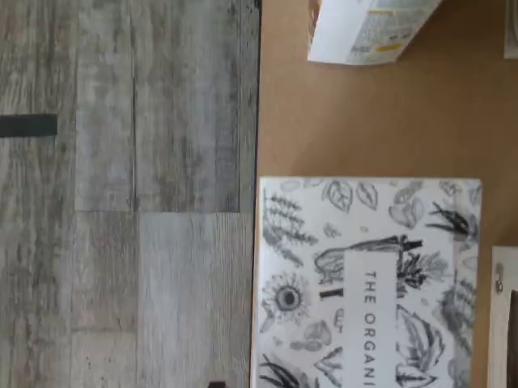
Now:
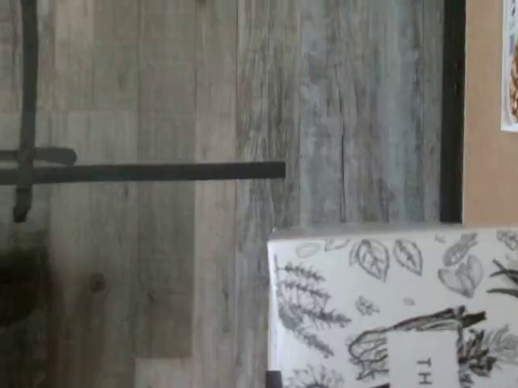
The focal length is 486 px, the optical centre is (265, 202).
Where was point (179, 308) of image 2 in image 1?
out of view
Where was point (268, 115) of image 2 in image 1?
[35, 50]
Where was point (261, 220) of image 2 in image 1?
[23, 192]
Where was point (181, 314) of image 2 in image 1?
out of view
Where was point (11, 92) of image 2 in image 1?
out of view
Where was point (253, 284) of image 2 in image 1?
[12, 279]
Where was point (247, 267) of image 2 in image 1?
[4, 256]
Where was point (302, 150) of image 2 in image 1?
[80, 98]
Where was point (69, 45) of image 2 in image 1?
out of view
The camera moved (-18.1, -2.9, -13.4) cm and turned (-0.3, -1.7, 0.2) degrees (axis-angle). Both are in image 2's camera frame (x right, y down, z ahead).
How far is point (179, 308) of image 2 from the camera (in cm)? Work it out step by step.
Match in image 1: out of view, so can't triangulate
Depth ≈ 54.6 cm
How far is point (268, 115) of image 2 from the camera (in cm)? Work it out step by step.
Match in image 1: (35, 50)
Lens distortion: small
With the camera's turn undone = (35, 50) rotated by (0.3, 1.7, -0.2) degrees = (52, 50)
Parallax in x = 52 − 268 = -216 px
Pixels from centre = 52 − 265 = -213 px
Depth = (focal length × move right − pixels from centre × move ahead) ÷ parallax = (486 × (-18.1) − (-213) × (-13.4)) ÷ (-216) = (-8796.6 − 2854.2) ÷ (-216) = -11650.8 ÷ (-216) = 53.9 cm
